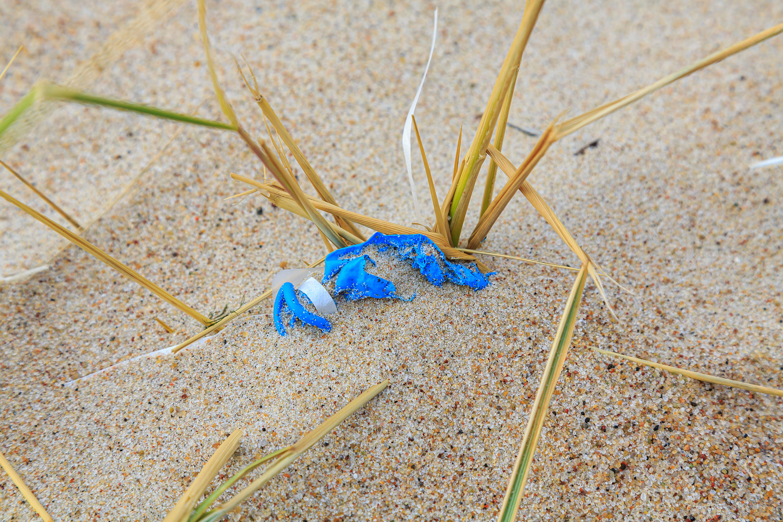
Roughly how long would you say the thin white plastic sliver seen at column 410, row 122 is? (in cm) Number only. 8.3
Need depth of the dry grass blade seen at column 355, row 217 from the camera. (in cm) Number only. 18.7
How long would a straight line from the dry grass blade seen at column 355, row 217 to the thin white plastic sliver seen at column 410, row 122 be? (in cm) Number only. 5.0
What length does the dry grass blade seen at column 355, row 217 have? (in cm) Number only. 9.3
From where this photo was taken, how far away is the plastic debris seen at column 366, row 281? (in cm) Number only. 19.3
